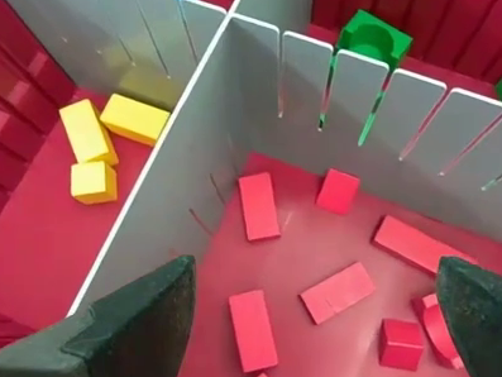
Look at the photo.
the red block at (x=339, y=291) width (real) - 30 mm
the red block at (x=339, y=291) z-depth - 355 mm
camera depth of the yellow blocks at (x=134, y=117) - 388 mm
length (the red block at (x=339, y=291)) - 62 mm
